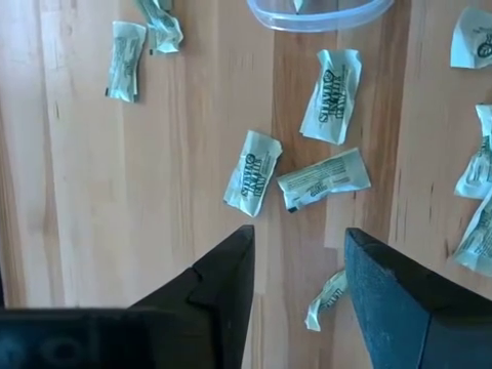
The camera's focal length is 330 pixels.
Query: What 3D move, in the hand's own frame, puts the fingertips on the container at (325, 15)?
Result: Move the gripper 0.9 inches right, 3.4 inches up and 5.7 inches forward.
